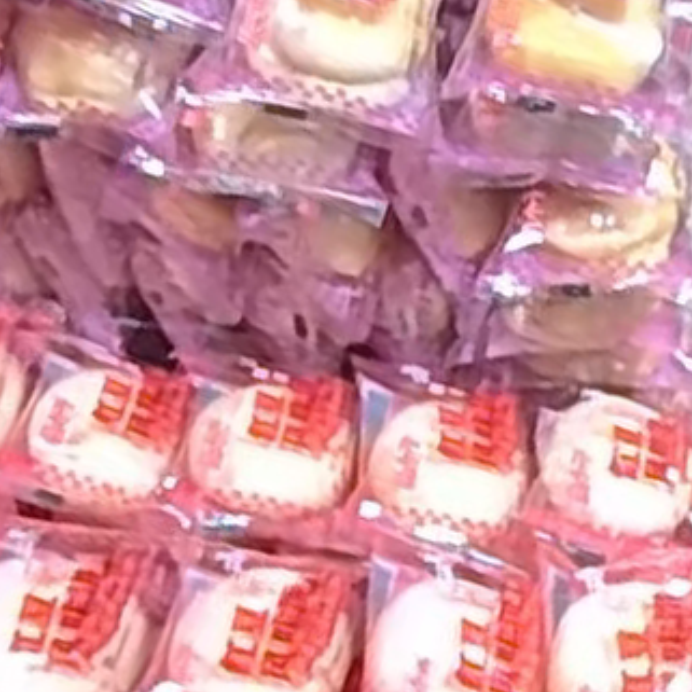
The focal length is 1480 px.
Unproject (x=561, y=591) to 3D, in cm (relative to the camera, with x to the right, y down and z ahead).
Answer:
(7.2, 8.2, 48.8)

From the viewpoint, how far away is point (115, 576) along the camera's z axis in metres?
0.496

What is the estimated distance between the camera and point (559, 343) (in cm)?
52.1

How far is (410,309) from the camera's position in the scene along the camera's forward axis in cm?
53.1

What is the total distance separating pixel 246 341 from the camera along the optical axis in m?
0.578

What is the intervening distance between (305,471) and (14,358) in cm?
11.7

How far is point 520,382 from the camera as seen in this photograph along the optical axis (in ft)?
1.825

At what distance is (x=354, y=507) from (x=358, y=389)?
0.051 metres

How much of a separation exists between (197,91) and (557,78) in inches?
4.52

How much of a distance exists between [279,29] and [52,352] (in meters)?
0.183

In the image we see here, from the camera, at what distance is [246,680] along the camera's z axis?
1.498 ft

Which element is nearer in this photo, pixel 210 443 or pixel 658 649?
pixel 658 649

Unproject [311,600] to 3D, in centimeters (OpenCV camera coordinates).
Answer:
(-1.1, 8.2, 47.8)

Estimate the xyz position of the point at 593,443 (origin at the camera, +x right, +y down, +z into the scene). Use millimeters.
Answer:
(87, 34, 513)

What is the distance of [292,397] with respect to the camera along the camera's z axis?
0.531 meters

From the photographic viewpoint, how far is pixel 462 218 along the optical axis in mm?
500

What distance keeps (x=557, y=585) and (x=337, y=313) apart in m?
0.122

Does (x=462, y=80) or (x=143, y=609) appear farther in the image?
(x=143, y=609)

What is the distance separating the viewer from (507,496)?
51.5 cm

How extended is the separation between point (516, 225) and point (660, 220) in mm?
48
